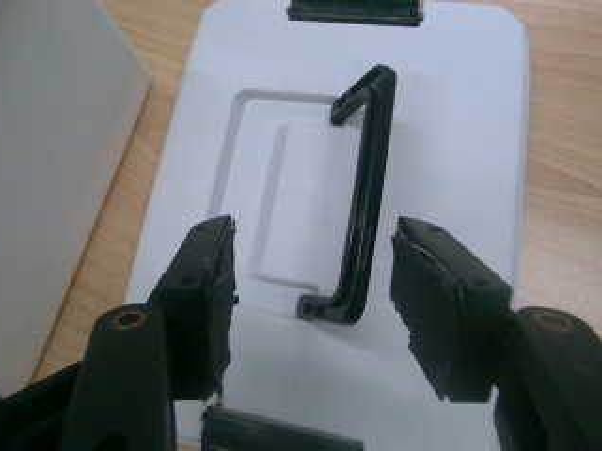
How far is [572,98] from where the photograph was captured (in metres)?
0.221

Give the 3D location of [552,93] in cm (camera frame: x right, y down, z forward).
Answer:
(13.3, -7.0, 22.3)

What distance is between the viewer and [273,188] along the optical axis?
201mm

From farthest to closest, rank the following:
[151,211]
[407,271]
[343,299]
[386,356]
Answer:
[151,211]
[386,356]
[343,299]
[407,271]

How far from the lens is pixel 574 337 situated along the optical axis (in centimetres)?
6.8

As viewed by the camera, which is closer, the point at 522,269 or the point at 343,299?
the point at 343,299

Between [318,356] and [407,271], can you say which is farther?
[318,356]

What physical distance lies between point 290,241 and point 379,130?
0.066 metres

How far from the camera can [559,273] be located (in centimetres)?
20.4

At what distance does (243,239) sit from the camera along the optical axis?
0.642 feet

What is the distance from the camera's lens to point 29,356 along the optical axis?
20.5 centimetres

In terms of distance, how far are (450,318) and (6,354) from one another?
21.1 cm

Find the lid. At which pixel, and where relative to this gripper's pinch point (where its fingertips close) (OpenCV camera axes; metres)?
(467, 123), offset (0.076, -0.057, 0.086)

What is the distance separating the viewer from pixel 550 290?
0.203 m

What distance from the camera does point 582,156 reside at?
0.214 metres

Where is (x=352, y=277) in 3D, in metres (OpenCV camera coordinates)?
(0.018, 0.018, 0.147)

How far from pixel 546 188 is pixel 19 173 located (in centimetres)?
25.1

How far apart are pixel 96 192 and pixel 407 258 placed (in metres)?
0.191
